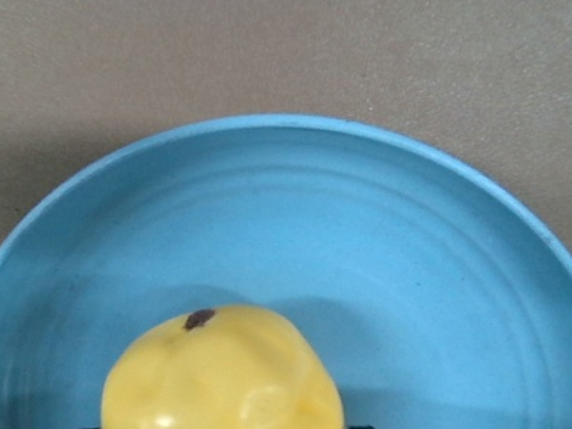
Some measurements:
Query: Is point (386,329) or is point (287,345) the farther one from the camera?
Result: point (386,329)
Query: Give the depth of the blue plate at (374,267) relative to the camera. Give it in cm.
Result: 16.2
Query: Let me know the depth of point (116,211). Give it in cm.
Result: 15.7
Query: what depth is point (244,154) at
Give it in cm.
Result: 15.4
